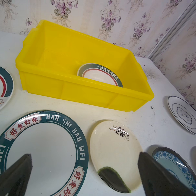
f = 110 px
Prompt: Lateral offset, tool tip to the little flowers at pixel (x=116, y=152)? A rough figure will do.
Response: Right 80 mm

